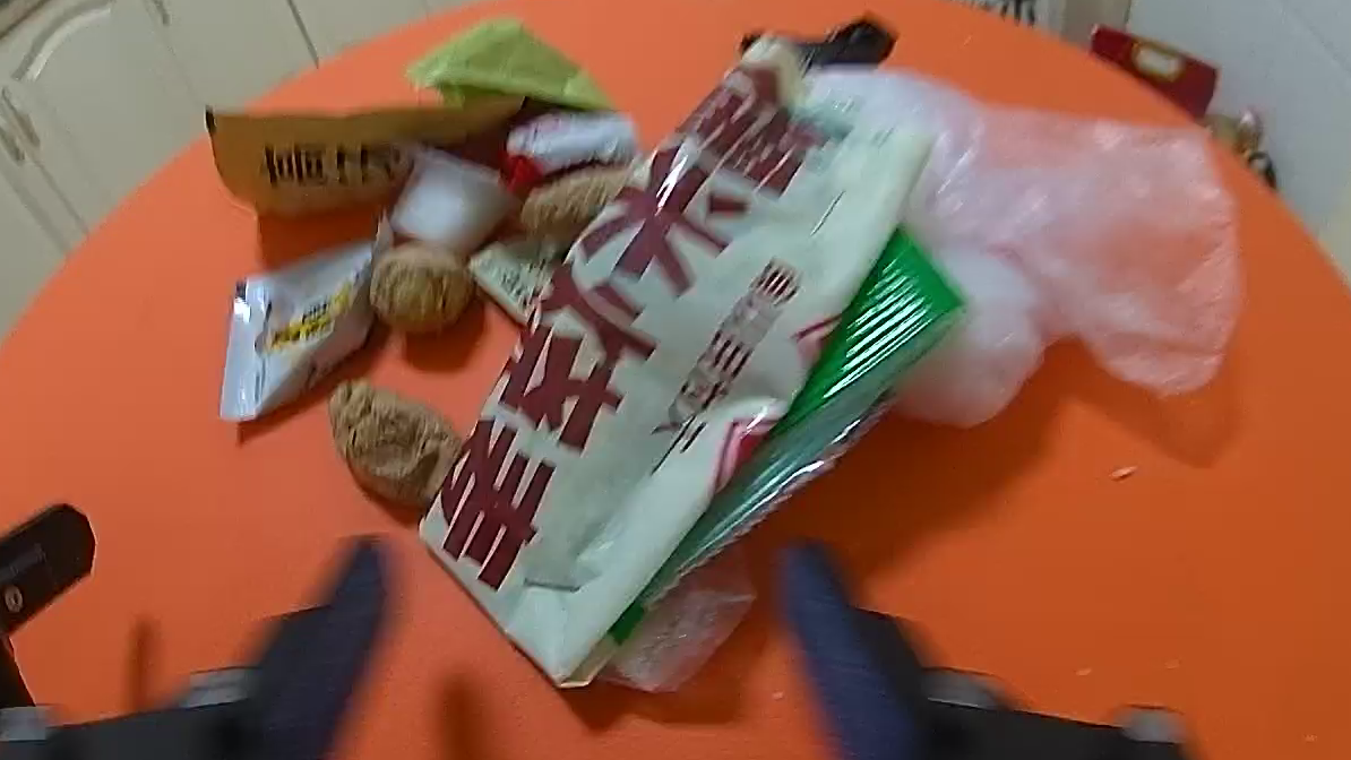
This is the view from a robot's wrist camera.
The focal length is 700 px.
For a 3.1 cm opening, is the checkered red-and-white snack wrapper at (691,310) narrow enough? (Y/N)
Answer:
N
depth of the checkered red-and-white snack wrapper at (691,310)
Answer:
From where the picture was taken, the checkered red-and-white snack wrapper at (691,310) is about 11.5 cm away.
